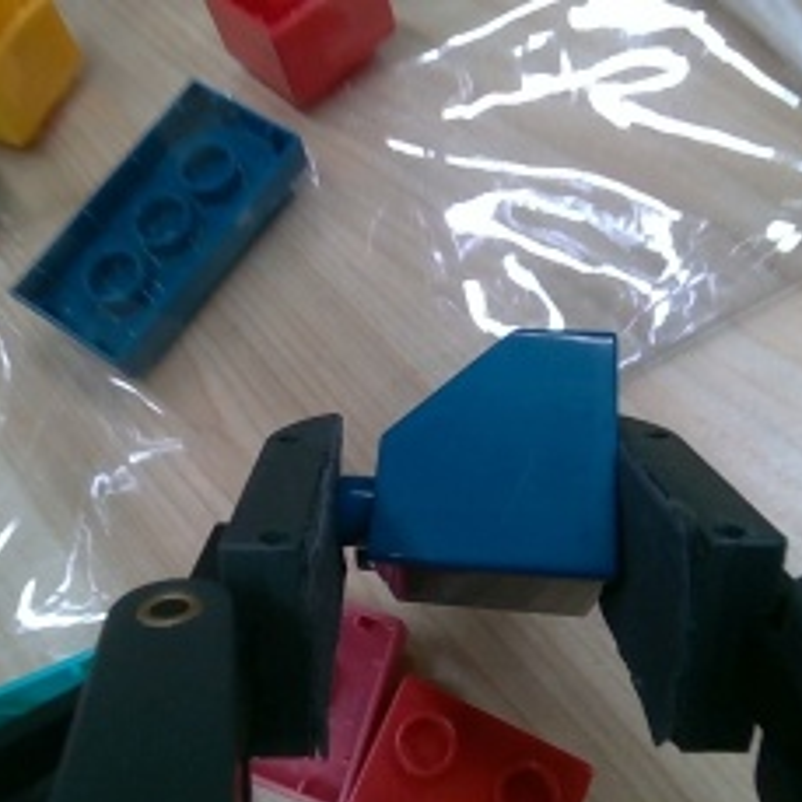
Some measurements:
(1) In the OpenGL convention, where the camera looks down the negative z axis, which object has a z value nearer to zero, the dark blue flat brick at (x=152, y=229) or the blue sloped brick at (x=502, y=467)?
Solution: The blue sloped brick.
(2) If the blue sloped brick at (x=502, y=467) stays put and the dark blue flat brick at (x=152, y=229) is nudged so they separate, which way is the dark blue flat brick at (x=152, y=229) nudged, left or right, as the camera sees it?
Solution: Left.
(3) Would it be a mistake to say the dark blue flat brick at (x=152, y=229) is farther from the camera than the blue sloped brick at (x=502, y=467)?
Solution: No.
(4) If the wrist camera rolled 180 degrees about its lens axis, on which side of the dark blue flat brick at (x=152, y=229) would the blue sloped brick at (x=502, y=467) appear, left or right?
Solution: Left.
